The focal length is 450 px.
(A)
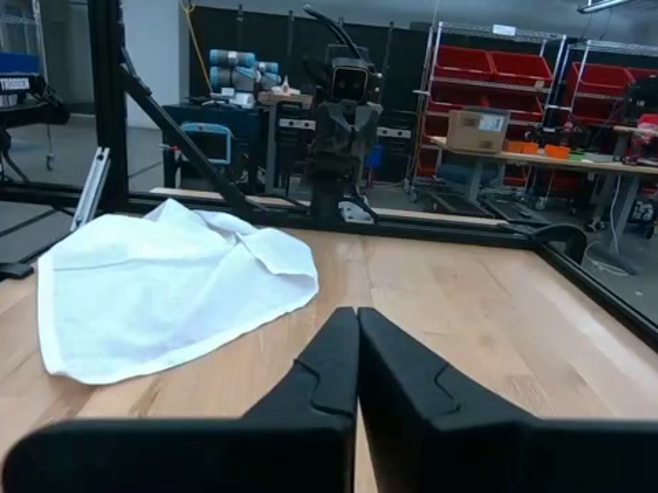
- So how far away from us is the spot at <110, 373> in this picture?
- 0.35 m
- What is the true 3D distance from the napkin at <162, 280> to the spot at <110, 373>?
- 0.13 m
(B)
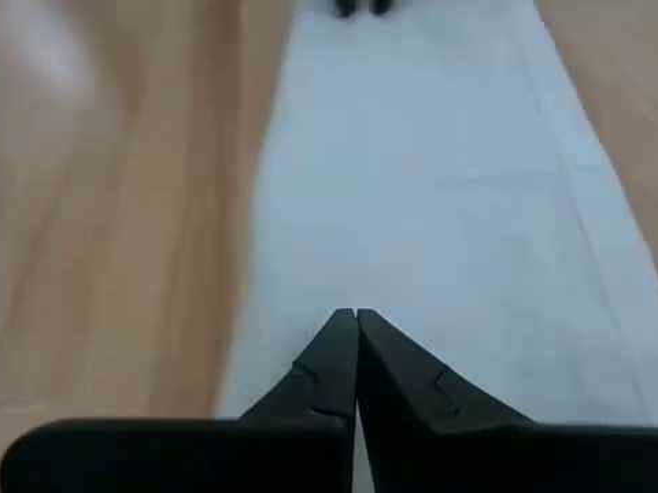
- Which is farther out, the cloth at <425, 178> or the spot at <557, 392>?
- the cloth at <425, 178>
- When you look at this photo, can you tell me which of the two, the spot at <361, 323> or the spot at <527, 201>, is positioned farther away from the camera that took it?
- the spot at <527, 201>
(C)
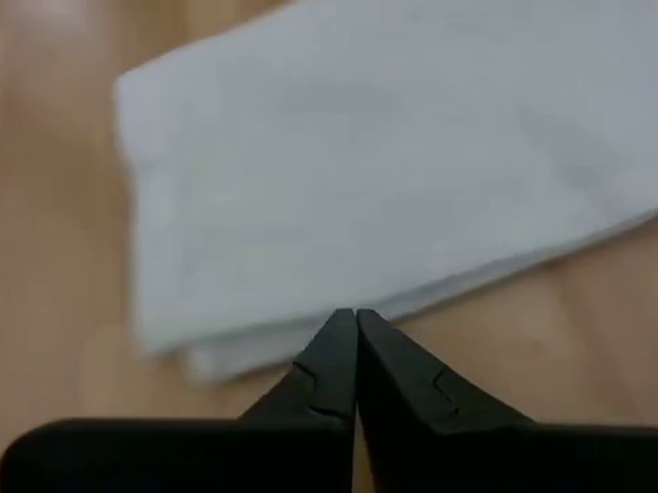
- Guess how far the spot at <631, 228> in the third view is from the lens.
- 0.12 m
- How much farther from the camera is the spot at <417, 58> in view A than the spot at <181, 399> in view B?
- 3.50 m
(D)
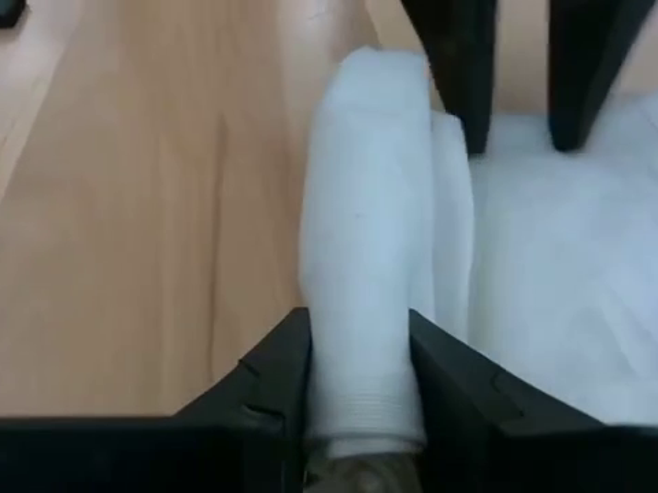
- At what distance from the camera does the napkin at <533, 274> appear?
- 0.13 m
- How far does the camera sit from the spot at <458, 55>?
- 0.14 m
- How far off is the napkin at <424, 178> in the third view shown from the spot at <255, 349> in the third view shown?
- 0.07 m
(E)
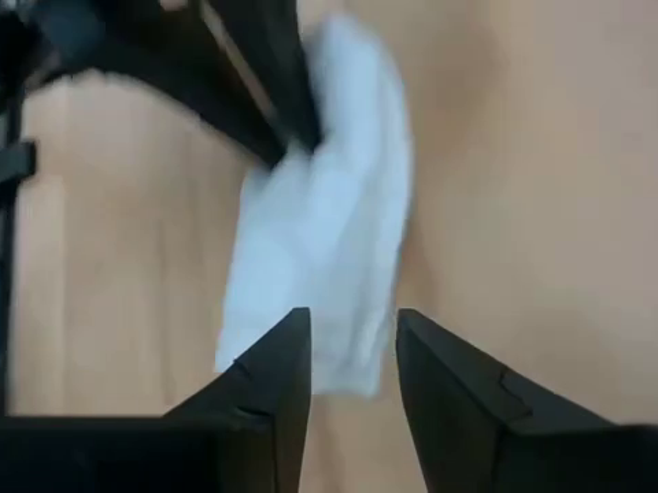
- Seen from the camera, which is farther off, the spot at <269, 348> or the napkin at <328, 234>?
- the napkin at <328, 234>
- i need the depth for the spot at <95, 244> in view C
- 0.16 m
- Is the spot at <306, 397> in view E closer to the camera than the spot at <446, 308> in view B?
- yep
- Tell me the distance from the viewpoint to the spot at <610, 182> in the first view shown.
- 3.49 m
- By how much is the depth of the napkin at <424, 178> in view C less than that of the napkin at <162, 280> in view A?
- 0.33 m
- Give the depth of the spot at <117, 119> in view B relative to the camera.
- 0.21 m
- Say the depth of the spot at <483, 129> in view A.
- 2.73 m
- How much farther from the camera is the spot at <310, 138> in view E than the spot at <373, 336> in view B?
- 0.07 m
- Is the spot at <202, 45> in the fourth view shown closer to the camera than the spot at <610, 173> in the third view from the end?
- nope
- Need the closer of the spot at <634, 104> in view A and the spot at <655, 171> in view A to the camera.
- the spot at <655, 171> in view A
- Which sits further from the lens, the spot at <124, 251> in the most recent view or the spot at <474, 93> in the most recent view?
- the spot at <124, 251> in the most recent view
